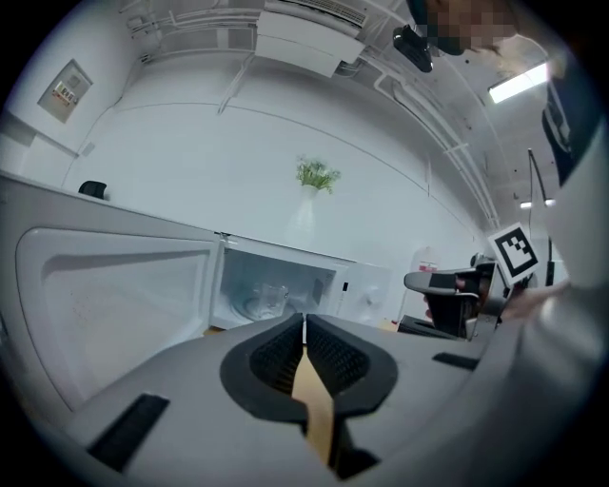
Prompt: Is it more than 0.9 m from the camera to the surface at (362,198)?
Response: yes

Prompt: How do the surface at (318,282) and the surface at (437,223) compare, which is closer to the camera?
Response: surface at (318,282)

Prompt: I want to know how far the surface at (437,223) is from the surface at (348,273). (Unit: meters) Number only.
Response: 2.335

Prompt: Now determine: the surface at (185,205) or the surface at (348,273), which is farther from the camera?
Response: surface at (185,205)

